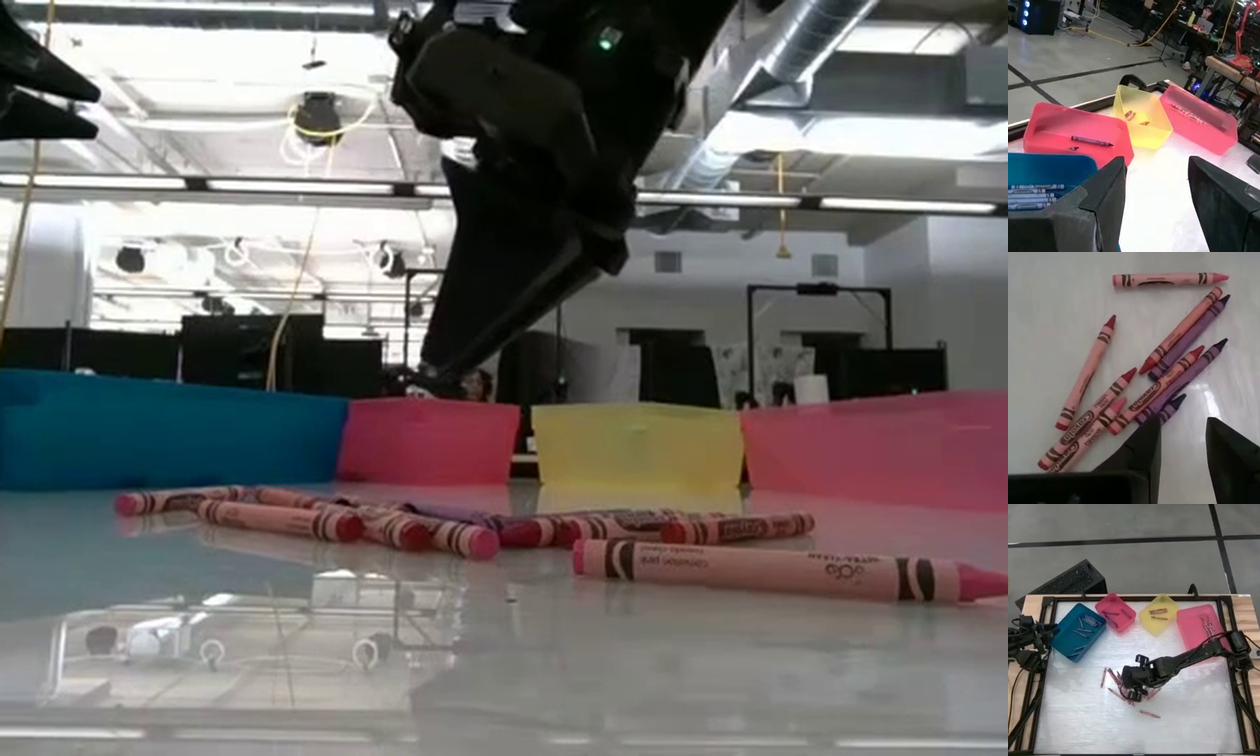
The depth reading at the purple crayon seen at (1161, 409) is 171 mm.
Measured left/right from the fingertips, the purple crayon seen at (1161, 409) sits 10 mm left.
